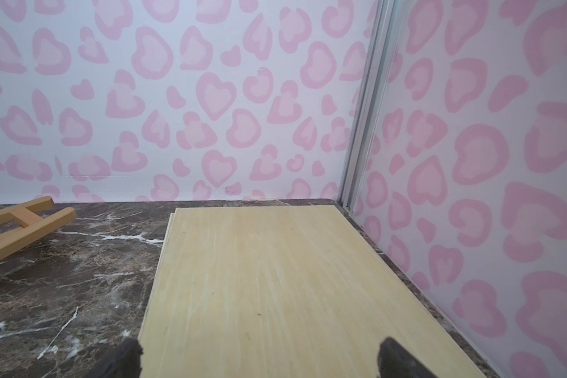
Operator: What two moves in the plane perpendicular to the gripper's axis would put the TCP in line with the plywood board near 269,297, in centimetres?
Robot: right by 1.3, down by 11.3
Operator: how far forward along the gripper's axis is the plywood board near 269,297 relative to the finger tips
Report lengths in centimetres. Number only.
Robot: 14.4
